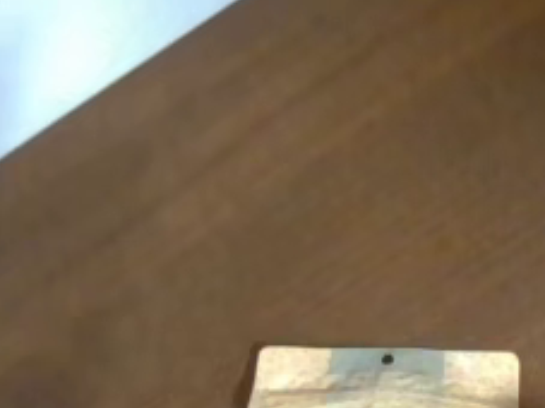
How far off is the point at (344,404) from whoever took this picture (millimeters)? No need to be exact. -> approximately 435 mm
Where along the depth axis is the point at (231,370), counting from the camera (millimeters)? No need to be exact. -> approximately 495 mm
What distance separates the point at (399,39) from the camera (millimeters)? No need to be exact. -> approximately 546 mm
distance camera the point at (142,51)
Give it in millimeters. No need to be exact. -> approximately 600 mm
Say the depth of the point at (87,224). Give it in millimeters. No need to be exact. -> approximately 571 mm
What's the 3D distance the point at (231,370) to the point at (231,22) (millimeters)? No need to be exact. -> approximately 258 mm
how far away is the point at (169,42) from the camera in this shot
Give it in millimeters. No need to be exact. -> approximately 606 mm
How far is the point at (231,22) from where the picture was taken (millimeters)? No need to be exact. -> approximately 597 mm
